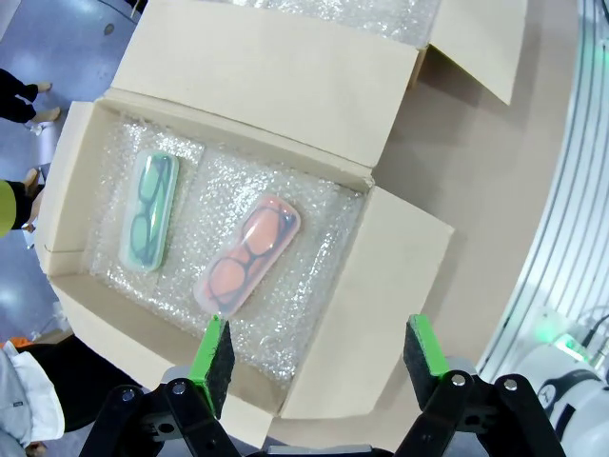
Say the depth of point [580, 127]. Answer in centimeters. 46.0 cm
I'm checking: point [178, 201] further than 20 cm from the camera? Answer yes or no. yes
Could you check if point [548, 347] is closer to the camera than 30 cm? Answer yes or no. no
